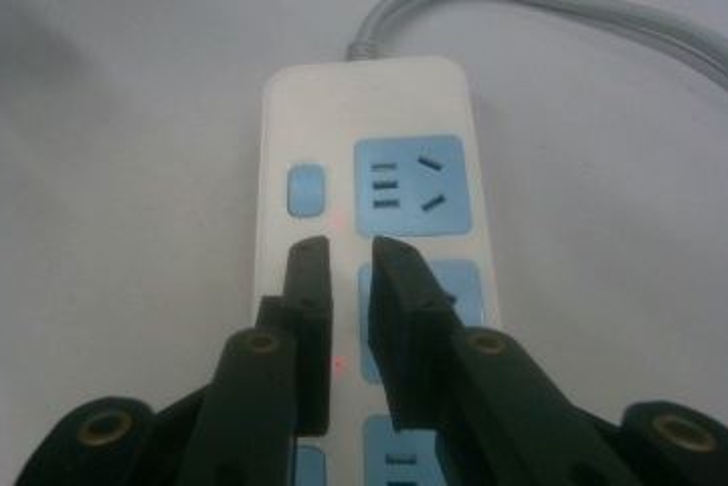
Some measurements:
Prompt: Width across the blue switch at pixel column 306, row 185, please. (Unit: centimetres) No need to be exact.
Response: 1 centimetre

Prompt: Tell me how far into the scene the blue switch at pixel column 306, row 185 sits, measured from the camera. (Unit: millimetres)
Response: 139 millimetres

